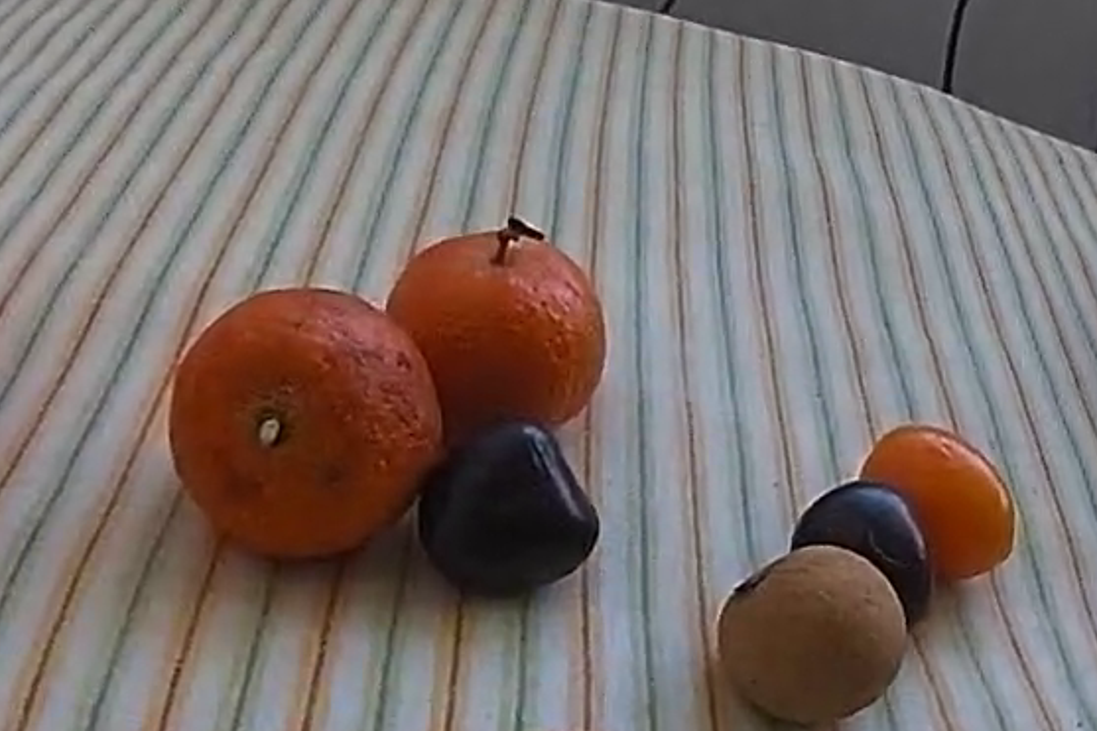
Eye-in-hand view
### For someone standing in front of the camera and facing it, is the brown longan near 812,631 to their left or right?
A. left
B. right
A. left

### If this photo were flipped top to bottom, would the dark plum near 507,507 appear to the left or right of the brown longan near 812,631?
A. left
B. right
A. left

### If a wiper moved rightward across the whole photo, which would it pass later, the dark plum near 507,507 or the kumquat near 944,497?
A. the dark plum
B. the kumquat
B. the kumquat

